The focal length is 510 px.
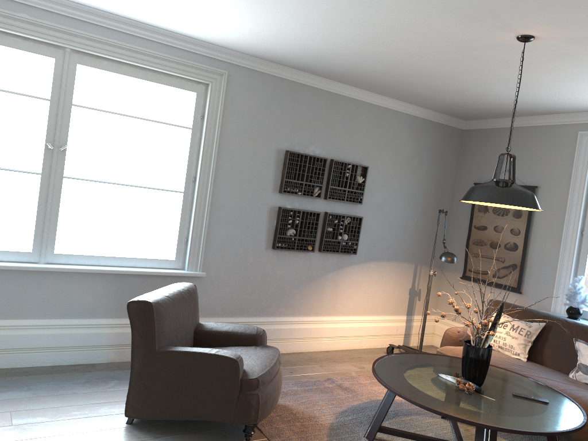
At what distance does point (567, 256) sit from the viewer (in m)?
4.96

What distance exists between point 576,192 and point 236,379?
3829 mm

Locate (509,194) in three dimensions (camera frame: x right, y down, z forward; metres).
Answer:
(1.29, -0.14, 3.05)

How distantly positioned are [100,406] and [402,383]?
77.4 inches

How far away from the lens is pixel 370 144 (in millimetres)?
5445

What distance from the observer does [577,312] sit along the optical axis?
4704 mm

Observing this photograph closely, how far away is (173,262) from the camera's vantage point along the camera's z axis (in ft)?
14.6

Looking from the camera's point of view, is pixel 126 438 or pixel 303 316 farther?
pixel 303 316

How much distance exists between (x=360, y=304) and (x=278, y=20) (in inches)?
127

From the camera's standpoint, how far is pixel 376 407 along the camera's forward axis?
390 centimetres

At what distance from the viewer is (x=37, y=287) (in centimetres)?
387

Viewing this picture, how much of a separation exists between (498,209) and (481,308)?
1.12 m

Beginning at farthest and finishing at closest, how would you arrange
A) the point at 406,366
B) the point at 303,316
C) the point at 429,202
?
the point at 429,202, the point at 303,316, the point at 406,366

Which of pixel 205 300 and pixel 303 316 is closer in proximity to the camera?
pixel 205 300

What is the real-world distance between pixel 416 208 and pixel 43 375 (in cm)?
411

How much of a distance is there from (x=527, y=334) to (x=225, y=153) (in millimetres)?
3080

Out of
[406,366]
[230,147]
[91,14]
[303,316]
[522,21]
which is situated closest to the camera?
[522,21]

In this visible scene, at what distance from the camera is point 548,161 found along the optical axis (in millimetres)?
5239

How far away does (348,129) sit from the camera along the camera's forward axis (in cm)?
527

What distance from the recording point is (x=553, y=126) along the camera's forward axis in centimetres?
522

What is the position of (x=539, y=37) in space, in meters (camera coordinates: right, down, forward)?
(1.53, -1.13, 3.18)

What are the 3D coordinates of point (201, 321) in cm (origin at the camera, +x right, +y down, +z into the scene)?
(-83, 94, 458)

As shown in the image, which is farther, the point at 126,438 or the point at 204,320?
the point at 204,320
